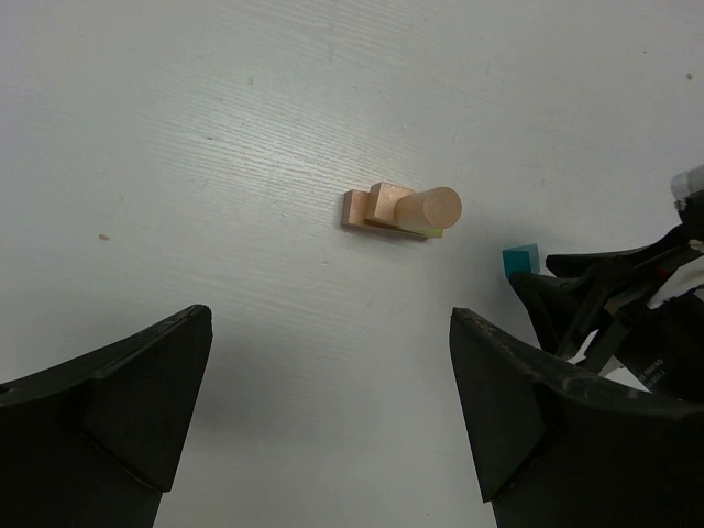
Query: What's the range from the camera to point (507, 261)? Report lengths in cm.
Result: 36.7 centimeters
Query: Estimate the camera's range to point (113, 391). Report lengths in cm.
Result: 8.9 centimeters
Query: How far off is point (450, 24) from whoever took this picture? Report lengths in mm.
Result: 346 millimeters
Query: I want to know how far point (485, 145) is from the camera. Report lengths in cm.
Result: 36.0 centimeters
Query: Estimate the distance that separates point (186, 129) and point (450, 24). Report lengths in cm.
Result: 22.5 centimeters
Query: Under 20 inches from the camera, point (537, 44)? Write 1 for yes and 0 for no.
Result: 1
